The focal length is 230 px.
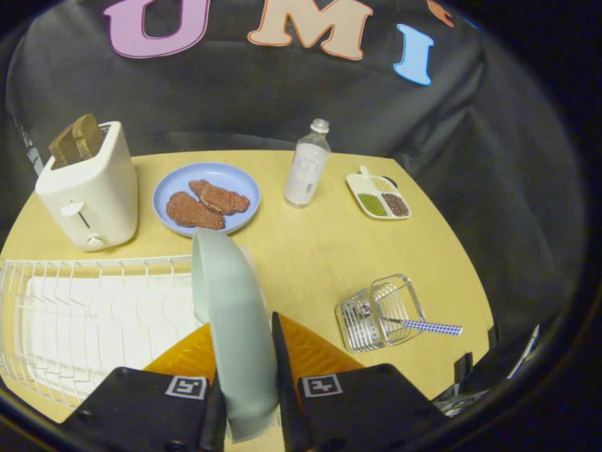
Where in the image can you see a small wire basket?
(378, 313)

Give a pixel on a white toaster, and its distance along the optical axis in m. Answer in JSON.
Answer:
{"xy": [89, 192], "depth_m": 0.191}

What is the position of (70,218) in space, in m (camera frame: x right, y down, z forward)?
(-0.311, -0.014, 0.195)

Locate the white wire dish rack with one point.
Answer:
(82, 318)

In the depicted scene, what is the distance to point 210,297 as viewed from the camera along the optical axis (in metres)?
0.085

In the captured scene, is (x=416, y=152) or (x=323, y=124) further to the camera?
(x=416, y=152)

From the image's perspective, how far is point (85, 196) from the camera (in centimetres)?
19.0

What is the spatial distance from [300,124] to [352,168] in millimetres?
229

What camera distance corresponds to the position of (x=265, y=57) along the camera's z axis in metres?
0.446

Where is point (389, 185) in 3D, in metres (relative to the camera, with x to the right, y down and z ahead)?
(0.255, -0.131, 0.611)

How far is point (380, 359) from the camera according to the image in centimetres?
29.2

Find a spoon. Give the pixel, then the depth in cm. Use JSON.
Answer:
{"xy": [418, 325], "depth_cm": 23.4}

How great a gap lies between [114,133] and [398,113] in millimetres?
848

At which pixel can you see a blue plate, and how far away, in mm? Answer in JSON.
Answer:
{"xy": [238, 182], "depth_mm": 450}

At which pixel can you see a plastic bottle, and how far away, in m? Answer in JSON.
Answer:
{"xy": [307, 166], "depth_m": 0.391}

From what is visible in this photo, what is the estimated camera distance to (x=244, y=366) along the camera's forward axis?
7.0 cm

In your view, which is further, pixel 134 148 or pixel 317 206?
pixel 134 148

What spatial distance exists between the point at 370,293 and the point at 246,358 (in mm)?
212

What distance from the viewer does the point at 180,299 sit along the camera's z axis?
0.878 feet

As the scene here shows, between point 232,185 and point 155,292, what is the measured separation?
0.285 m

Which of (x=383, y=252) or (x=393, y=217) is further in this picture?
(x=393, y=217)

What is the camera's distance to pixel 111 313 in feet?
0.700

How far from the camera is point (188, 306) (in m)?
0.265
